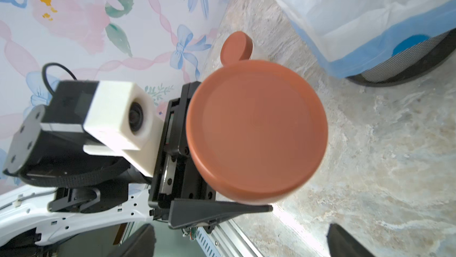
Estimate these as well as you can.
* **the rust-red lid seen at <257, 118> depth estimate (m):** 0.10
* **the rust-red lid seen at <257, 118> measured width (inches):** 3
